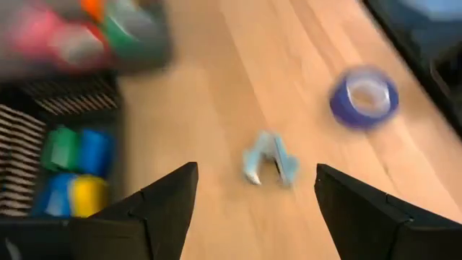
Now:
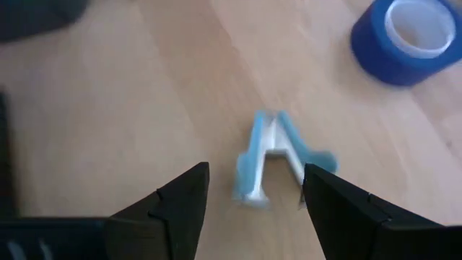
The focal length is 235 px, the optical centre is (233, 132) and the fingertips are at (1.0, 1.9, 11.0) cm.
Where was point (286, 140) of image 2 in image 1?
[275, 148]
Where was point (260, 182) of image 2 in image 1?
[256, 169]
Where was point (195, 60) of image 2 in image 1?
[230, 99]
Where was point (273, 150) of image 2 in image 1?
[267, 153]
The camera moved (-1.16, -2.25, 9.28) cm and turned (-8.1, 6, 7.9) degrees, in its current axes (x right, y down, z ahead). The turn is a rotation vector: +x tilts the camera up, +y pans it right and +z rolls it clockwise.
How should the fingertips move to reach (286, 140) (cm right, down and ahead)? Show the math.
Match in image 1: (275, 148)
Lens distortion: small
Corrected for the turn = (275, 148) rotated by (8.1, -6, -7.9) degrees = (250, 111)
Disparity in x = 250 - 286 = -36 px
Pixels from centre = 250 - 233 = 17 px
Depth = (focal length * move right - pixels from centre * move ahead) / disparity = (235 * (-1.16) - 17 * 9.28) / (-36) = (-272.6 - 157.76) / (-36) = -430.36 / (-36) = 12.0 cm
Right of the camera = (x - centre x) * depth / focal length = (286 - 233) * 12.0 / 235 = 2.7 cm
Down from the camera = (y - centre y) * depth / focal length = (140 - 132) * 12.0 / 235 = 0.4 cm
Offset = (right, down, depth) - fingertips = (2.7, 0.4, 12.0) - (1.0, 1.9, 11.0) = (1.7, -1.5, 1.0) cm
Would the fingertips close on that exact spot? maybe
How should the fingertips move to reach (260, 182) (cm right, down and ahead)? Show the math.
Match in image 1: (256, 169)
Lens distortion: small
Corrected for the turn = (256, 169) rotated by (8.1, -6, -7.9) degrees = (234, 134)
Disparity in y = 134 - 182 = -48 px
Pixels from centre = 134 - 132 = 2 px
Depth = (focal length * move down - pixels from centre * move ahead) / disparity = (235 * (-2.25) - 2 * 9.28) / (-48) = (-528.75 - 18.56) / (-48) = -547.31 / (-48) = 11.4 cm
Right of the camera = (x - centre x) * depth / focal length = (260 - 233) * 11.4 / 235 = 1.3 cm
Down from the camera = (y - centre y) * depth / focal length = (182 - 132) * 11.4 / 235 = 2.4 cm
Offset = (right, down, depth) - fingertips = (1.3, 2.4, 11.4) - (1.0, 1.9, 11.0) = (0.3, 0.5, 0.4) cm
Would the fingertips close on that exact spot? yes
